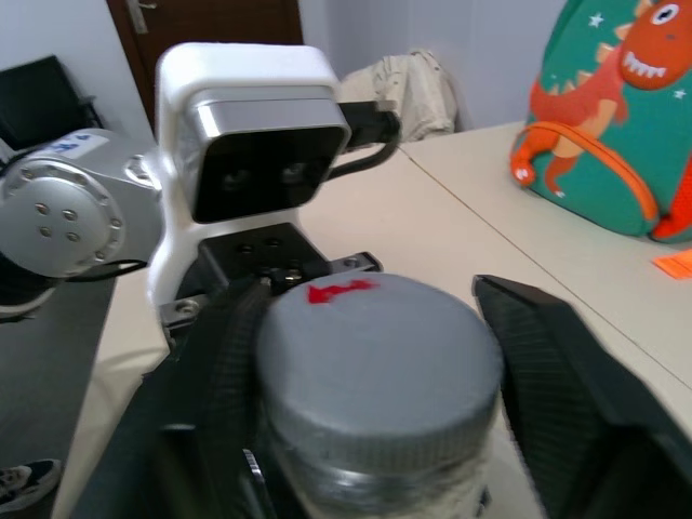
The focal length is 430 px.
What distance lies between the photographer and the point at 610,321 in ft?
1.087

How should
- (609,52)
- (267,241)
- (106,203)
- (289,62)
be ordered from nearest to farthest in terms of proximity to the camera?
(289,62), (267,241), (106,203), (609,52)

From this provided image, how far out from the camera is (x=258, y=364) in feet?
0.260

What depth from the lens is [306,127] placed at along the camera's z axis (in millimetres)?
109

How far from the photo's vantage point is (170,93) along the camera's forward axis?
0.337ft

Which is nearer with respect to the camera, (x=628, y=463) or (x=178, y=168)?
(x=628, y=463)

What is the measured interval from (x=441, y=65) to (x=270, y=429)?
4.308ft

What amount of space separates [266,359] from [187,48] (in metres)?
0.078

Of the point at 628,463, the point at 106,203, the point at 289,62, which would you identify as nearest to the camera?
the point at 628,463

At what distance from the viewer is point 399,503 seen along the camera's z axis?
0.222 feet

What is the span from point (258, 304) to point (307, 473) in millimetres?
35

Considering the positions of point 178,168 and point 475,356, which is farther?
point 178,168

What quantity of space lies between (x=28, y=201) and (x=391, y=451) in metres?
0.197

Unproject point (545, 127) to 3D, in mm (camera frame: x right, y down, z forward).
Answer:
(229, -147, 480)

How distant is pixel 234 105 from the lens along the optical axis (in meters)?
0.103

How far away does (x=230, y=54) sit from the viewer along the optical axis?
10.6 centimetres

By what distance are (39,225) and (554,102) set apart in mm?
499

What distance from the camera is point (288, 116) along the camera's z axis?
108mm

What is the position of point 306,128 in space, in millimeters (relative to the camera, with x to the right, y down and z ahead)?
(-10, -33, 110)

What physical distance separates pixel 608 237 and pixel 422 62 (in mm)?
952

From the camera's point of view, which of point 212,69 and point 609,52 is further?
point 609,52

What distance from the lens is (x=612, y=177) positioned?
40.9 cm

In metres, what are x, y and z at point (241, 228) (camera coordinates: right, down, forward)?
(-0.036, -0.010, 0.150)
